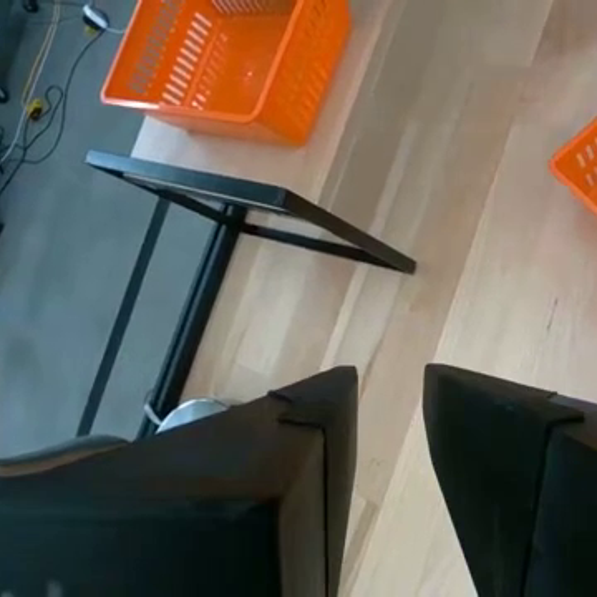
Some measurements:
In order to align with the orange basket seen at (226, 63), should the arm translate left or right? left
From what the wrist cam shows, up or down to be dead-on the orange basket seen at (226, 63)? up
